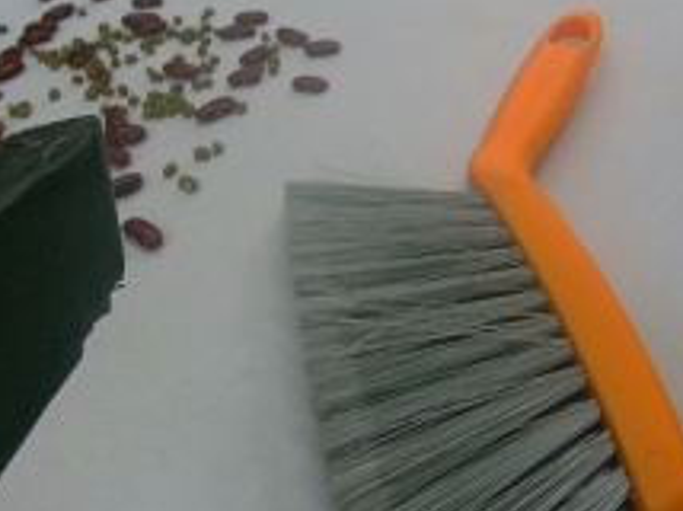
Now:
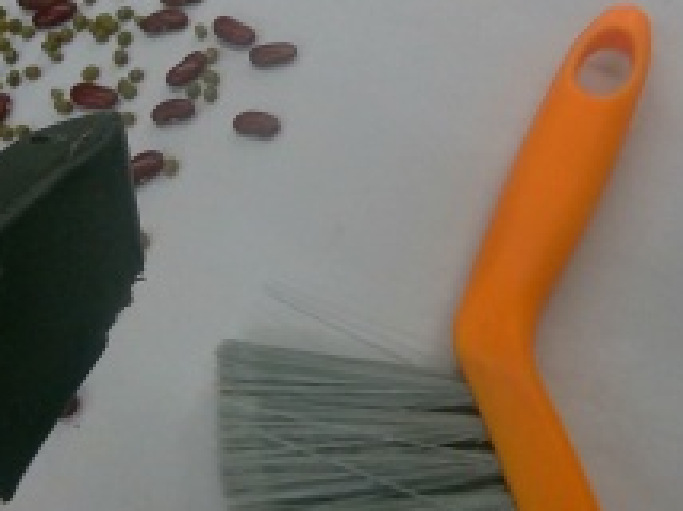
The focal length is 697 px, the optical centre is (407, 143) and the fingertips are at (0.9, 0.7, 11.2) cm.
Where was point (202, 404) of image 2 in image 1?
[268, 235]
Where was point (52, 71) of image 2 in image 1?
[146, 59]
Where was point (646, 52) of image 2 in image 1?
[599, 32]
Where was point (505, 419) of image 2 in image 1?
[514, 203]
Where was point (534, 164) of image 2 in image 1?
[524, 81]
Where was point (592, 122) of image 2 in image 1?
[565, 61]
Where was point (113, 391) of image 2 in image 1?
[190, 234]
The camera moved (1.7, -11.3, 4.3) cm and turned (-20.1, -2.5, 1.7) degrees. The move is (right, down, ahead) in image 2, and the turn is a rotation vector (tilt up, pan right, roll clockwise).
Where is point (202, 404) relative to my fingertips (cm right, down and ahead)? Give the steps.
Match in image 1: (268, 235)
Lens distortion: small
With the camera's turn undone = (268, 235) rotated by (20.1, 2.5, -1.7) degrees = (297, -9)
Shift in y = -9 − 404 = -413 px
Pixels from centre = -9 − 143 = -152 px
Depth = (focal length × move down − pixels from centre × move ahead) ÷ shift = (697 × (-11.3) − (-152) × 4.3) ÷ (-413) = (-7876.1 − (-653.6)) ÷ (-413) = -7222.5 ÷ (-413) = 17.5 cm
Right of the camera = (x − centre x) × depth ÷ focal length = (202 − 407) × 17.5 ÷ 697 = -5.1 cm
Down from the camera = (y − centre y) × depth ÷ focal length = (404 − 143) × 17.5 ÷ 697 = 6.6 cm
From the fingertips = (right, down, depth) − fingertips = (-5.1, 6.6, 17.5) − (0.9, 0.7, 11.2) = (-6.0, 5.9, 6.3) cm
Between the fingers? no
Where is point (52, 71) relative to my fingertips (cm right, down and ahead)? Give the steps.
Match in image 1: (146, 59)
Lens distortion: small
With the camera's turn undone = (146, 59) rotated by (20.1, 2.5, -1.7) degrees = (147, -199)
Shift in y = -199 − 71 = -270 px
Pixels from centre = -199 − 143 = -342 px
Depth = (focal length × move down − pixels from centre × move ahead) ÷ shift = (697 × (-11.3) − (-342) × 4.3) ÷ (-270) = (-7876.1 − (-1470.6)) ÷ (-270) = -6405.5 ÷ (-270) = 23.7 cm
Right of the camera = (x − centre x) × depth ÷ focal length = (52 − 407) × 23.7 ÷ 697 = -12.1 cm
Down from the camera = (y − centre y) × depth ÷ focal length = (71 − 143) × 23.7 ÷ 697 = -2.4 cm
From the fingertips = (right, down, depth) − fingertips = (-12.1, -2.4, 23.7) − (0.9, 0.7, 11.2) = (-13.0, -3.1, 12.5) cm
Between the fingers? no
